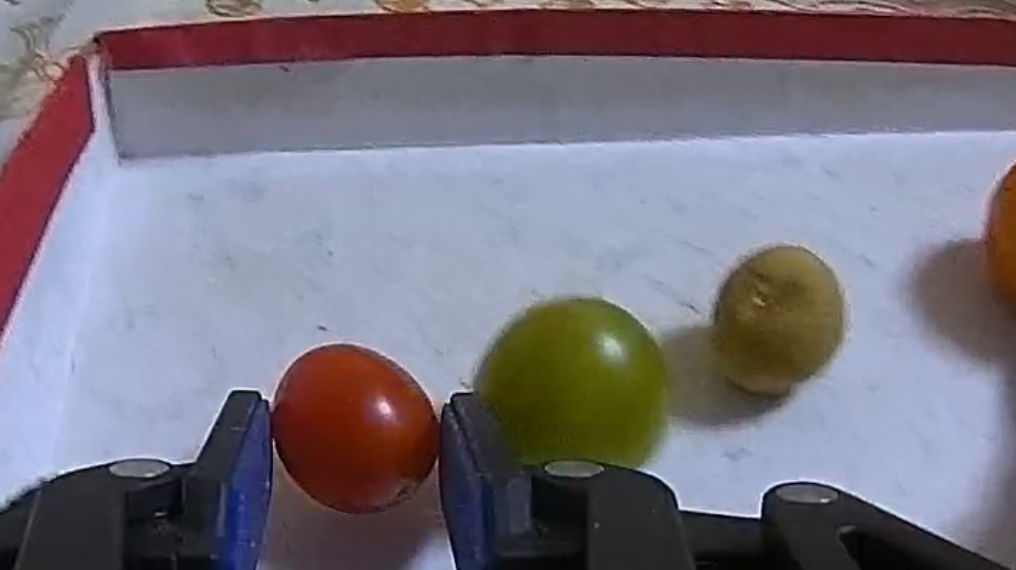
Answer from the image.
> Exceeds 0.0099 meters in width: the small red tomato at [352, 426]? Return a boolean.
True
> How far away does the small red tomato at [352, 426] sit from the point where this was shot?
About 14.2 centimeters
